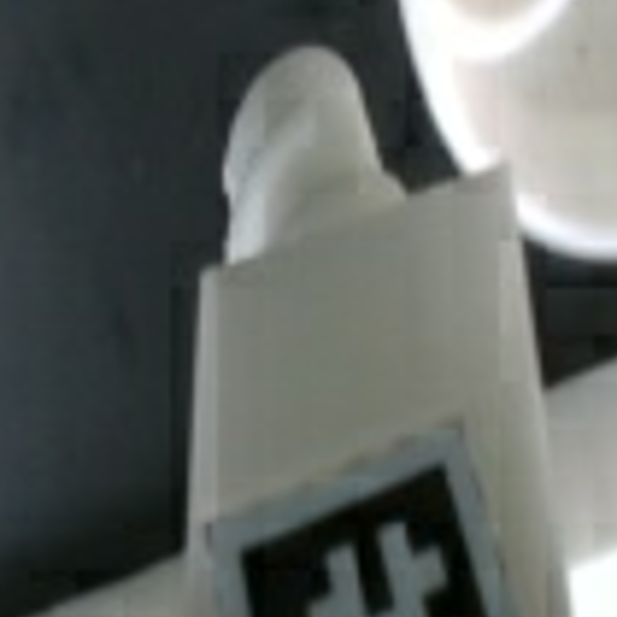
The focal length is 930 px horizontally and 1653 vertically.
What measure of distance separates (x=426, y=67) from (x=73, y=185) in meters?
0.077

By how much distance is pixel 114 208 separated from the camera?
0.625ft

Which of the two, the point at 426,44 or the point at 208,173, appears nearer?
the point at 426,44

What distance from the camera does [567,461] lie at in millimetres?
213

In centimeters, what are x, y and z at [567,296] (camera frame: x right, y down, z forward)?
(5.9, -0.1, 21.3)

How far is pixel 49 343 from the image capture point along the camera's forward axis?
20.2 cm

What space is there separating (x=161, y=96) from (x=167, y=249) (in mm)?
21

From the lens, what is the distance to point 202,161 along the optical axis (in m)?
0.188

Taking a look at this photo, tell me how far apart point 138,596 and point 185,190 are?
0.222 feet

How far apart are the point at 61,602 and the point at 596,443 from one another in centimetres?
13.2

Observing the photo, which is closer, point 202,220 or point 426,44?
point 426,44

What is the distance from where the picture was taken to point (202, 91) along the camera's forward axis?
182 mm

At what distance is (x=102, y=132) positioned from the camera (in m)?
0.184

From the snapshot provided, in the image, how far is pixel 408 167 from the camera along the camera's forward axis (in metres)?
0.195

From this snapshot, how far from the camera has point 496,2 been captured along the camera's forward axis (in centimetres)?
14.9

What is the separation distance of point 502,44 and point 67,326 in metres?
0.101

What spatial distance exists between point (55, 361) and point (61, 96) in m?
0.039

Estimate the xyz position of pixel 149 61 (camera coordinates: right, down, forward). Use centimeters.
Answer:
(-3.0, -2.6, 17.9)

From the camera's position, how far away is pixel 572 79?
17.8 centimetres

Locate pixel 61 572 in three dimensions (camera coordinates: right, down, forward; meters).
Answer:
(-0.061, 0.037, 0.229)
